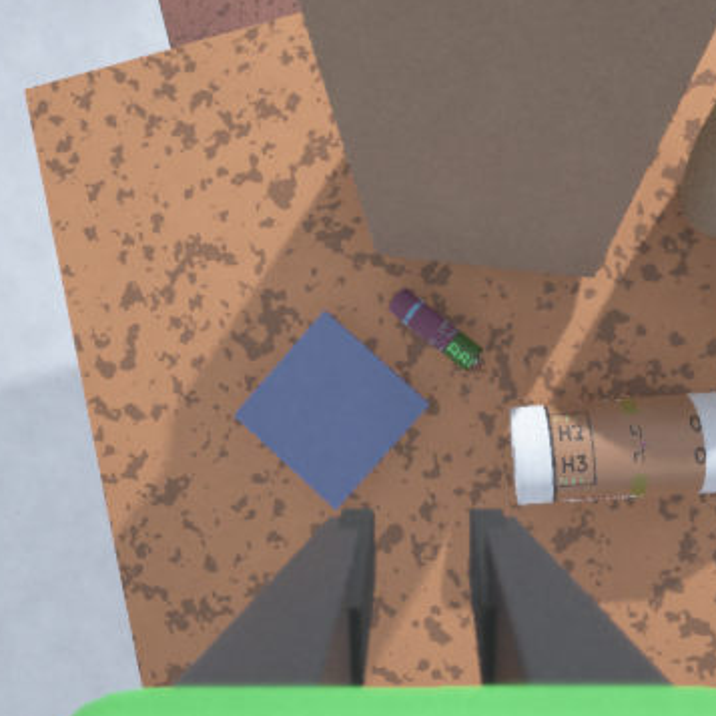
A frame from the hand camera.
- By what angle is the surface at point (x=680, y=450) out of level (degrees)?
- Approximately 0 degrees
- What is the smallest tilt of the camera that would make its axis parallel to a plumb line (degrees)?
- Approximately 11 degrees
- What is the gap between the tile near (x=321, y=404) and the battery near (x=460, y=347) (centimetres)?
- Approximately 2.2 cm
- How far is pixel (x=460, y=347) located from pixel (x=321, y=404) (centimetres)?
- Approximately 7.6 cm
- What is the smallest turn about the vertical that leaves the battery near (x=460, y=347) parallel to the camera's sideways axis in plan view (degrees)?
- Approximately 39 degrees
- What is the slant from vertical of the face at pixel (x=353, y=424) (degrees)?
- Approximately 90 degrees
